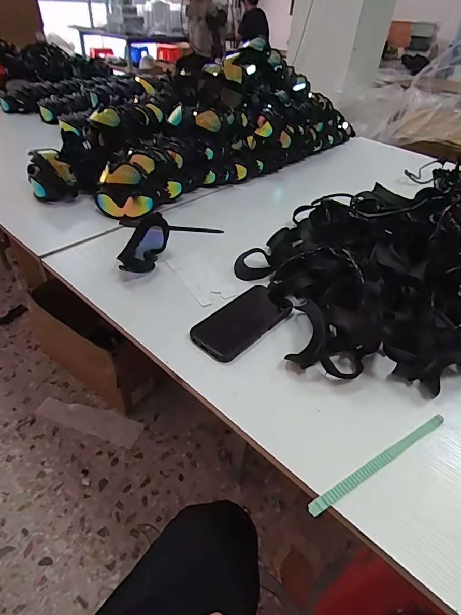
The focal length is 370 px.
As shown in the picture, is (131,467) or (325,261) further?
(131,467)

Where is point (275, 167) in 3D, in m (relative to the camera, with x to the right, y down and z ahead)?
(0.125, -0.392, 1.025)

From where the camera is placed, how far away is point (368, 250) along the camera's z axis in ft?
2.000

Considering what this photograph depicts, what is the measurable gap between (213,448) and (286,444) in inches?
33.36

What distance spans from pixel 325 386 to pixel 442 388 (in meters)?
0.160

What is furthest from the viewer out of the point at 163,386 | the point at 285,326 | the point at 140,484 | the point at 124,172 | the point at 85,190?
the point at 163,386

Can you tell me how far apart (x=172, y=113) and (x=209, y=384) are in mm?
684

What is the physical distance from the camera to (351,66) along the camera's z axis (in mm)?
2002

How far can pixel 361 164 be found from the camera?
115.3 cm

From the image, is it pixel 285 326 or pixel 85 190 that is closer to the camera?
pixel 285 326

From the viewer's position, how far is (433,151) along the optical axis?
1.742 metres

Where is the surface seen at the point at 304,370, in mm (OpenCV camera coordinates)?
(100, 85, 497)

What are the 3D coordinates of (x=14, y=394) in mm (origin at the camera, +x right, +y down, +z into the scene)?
(-774, 310, 1317)

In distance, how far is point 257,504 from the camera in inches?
42.20

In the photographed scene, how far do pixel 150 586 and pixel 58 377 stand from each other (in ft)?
3.453

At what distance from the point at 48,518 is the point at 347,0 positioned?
2595 mm

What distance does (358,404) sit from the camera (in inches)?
18.37

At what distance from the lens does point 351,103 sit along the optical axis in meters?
2.104

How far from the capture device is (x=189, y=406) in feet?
4.219

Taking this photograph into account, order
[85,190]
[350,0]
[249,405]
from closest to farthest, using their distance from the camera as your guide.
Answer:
1. [249,405]
2. [85,190]
3. [350,0]

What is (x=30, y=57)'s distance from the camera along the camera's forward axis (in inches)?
59.31

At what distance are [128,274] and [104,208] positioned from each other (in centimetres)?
21.2

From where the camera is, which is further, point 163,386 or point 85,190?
point 163,386
